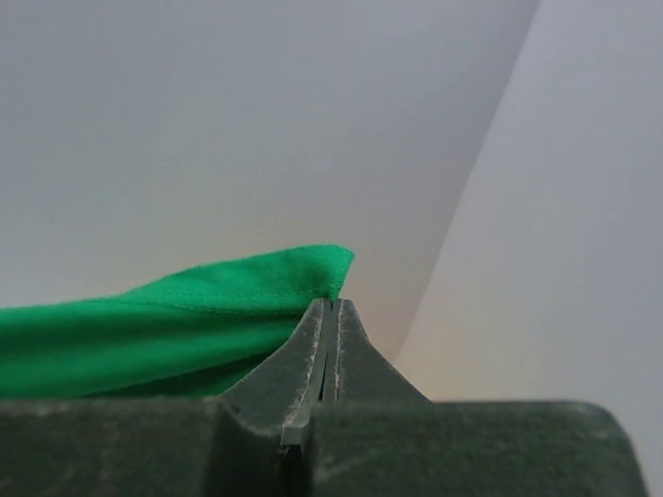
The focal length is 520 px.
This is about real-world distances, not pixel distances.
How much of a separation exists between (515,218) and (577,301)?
151 millimetres

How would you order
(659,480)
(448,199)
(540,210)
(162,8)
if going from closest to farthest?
(659,480), (162,8), (540,210), (448,199)

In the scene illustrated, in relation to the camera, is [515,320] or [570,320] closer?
[570,320]

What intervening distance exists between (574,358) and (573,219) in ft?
0.480

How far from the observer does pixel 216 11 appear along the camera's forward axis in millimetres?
562

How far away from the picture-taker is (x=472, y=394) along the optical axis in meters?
0.659

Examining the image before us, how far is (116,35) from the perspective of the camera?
56.0 centimetres

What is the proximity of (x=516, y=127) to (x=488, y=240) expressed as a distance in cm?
15.0

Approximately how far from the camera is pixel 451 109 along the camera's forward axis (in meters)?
0.674

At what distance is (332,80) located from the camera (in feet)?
2.049

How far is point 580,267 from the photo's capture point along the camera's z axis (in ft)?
1.720

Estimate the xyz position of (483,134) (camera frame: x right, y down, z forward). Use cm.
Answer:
(21.0, -15.7, 70.7)

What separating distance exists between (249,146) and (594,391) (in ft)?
1.540

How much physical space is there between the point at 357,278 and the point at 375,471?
75.0 centimetres

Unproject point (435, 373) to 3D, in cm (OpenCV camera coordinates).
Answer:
(15.2, 18.1, 75.3)

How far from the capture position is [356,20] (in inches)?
23.40

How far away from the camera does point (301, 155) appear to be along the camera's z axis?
667 millimetres

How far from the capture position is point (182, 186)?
2.200 feet

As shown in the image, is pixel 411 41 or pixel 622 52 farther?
pixel 411 41

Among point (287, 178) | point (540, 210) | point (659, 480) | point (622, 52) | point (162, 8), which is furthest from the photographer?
point (287, 178)

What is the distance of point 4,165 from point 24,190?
0.037 m

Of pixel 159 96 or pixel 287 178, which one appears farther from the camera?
pixel 287 178

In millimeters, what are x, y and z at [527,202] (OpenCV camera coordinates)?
(237, -56, 620)
